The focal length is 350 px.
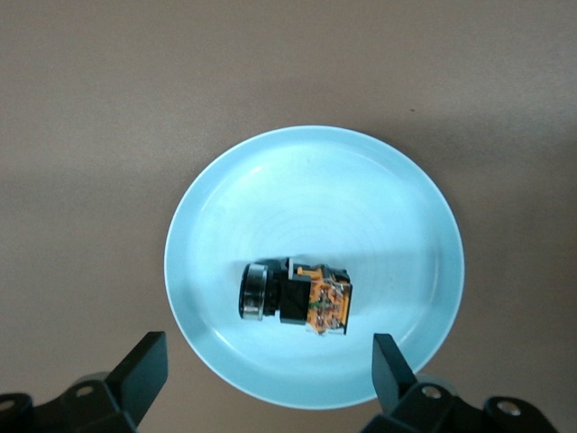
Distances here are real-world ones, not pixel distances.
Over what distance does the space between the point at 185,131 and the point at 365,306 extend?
166 mm

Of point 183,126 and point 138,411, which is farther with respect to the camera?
point 183,126

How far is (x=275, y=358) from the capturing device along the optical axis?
0.812ft

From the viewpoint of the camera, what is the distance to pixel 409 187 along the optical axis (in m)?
0.212

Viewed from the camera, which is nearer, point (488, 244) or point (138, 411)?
point (138, 411)

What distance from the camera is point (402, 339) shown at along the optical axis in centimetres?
23.4

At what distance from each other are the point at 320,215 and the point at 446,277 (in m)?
0.088

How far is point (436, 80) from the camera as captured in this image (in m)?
0.209

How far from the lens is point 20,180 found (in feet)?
0.784

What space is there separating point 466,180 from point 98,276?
260 mm

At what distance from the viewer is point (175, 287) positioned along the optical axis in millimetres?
231

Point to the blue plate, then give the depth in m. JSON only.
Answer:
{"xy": [270, 190], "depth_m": 0.223}

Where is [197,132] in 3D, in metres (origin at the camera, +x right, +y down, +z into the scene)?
(-0.060, -0.057, 0.224)

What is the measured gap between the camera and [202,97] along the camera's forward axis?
0.220 metres

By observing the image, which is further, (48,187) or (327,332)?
(48,187)

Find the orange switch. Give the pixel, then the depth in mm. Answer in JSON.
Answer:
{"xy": [296, 299], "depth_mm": 209}

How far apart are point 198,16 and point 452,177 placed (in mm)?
185

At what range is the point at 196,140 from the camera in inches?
8.88

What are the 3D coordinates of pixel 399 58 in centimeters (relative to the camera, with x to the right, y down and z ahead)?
(6.5, -9.7, 20.7)
